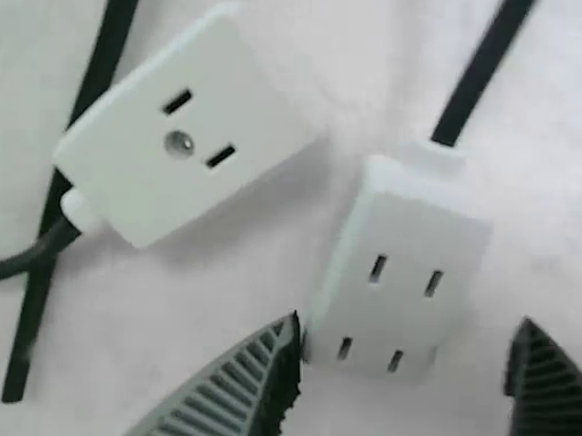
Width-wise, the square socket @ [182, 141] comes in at 2.7 centimetres.
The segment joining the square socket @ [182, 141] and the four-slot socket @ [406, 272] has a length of 5.1 centimetres.
